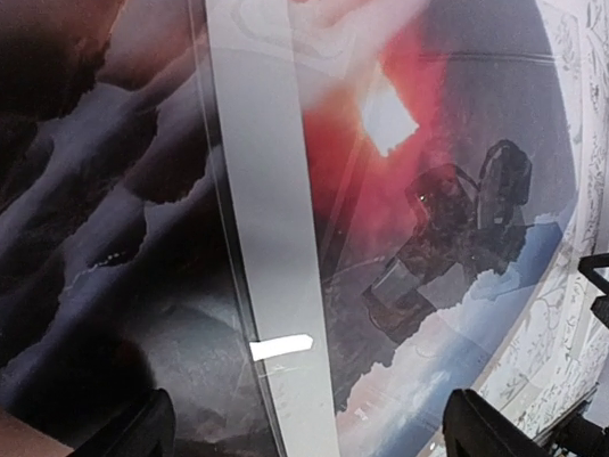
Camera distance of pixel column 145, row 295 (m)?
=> 0.098 m.
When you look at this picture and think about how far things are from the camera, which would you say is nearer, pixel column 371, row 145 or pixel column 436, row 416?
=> Pixel column 371, row 145.
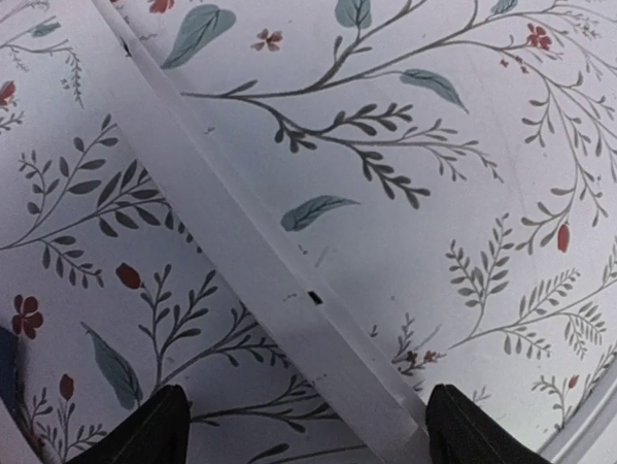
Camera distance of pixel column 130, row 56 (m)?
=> 0.106 m.
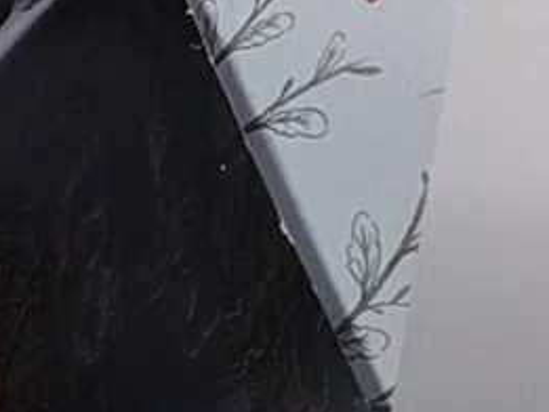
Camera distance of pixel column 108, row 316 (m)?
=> 0.135 m.
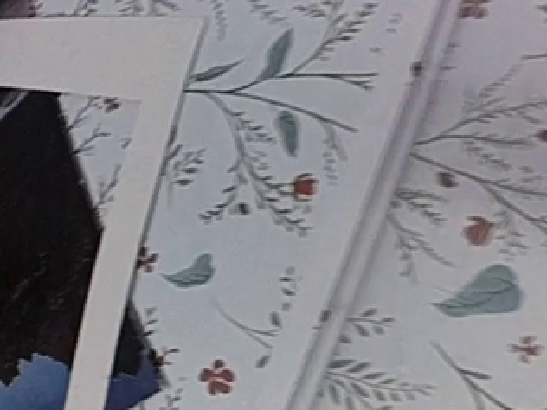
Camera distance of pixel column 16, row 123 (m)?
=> 0.348 m.
